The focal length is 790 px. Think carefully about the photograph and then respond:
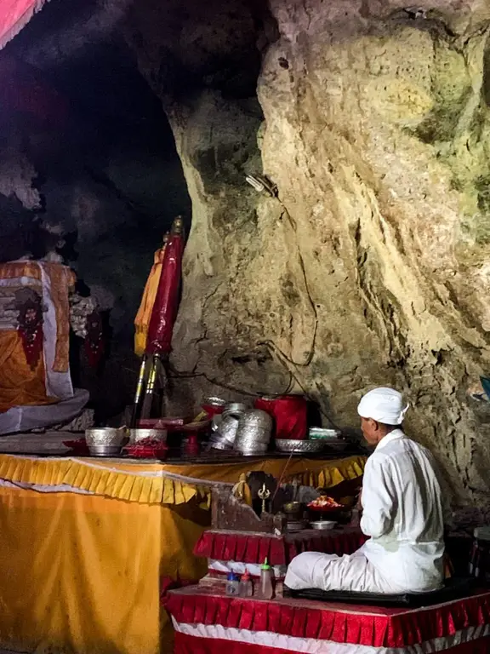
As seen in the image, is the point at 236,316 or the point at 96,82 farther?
the point at 96,82

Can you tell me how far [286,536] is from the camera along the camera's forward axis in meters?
4.38

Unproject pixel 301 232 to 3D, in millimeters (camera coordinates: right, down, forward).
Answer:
(488, -819, 6801)

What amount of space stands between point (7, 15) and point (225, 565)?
4390mm

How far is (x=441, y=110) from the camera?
16.3 feet

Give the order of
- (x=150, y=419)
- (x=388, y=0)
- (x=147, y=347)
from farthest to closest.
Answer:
(x=147, y=347), (x=150, y=419), (x=388, y=0)

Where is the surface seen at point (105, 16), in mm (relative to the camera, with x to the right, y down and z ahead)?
(-1432, -3193, 8109)

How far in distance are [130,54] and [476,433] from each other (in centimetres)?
553

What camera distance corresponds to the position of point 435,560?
4.08 metres

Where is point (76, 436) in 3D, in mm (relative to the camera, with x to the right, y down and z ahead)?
(-1476, 960, 6918)

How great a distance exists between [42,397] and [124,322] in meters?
1.98

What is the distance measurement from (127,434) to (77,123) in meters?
5.62

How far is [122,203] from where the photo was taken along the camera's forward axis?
10.4m

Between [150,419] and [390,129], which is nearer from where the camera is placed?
[390,129]

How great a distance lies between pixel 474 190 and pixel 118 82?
5.57 meters

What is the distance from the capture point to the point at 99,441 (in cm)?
549

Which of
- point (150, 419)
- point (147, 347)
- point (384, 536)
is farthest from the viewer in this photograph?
point (147, 347)

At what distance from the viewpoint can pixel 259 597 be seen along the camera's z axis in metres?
4.18

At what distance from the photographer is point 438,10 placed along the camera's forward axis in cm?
491

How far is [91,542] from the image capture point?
512 cm

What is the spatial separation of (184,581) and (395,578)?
1454 mm

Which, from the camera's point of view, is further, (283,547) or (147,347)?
(147,347)

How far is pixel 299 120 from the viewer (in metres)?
6.09
